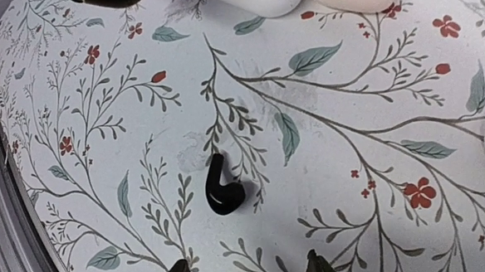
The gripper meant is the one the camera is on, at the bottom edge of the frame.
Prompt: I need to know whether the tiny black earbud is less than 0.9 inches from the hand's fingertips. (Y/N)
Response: N.

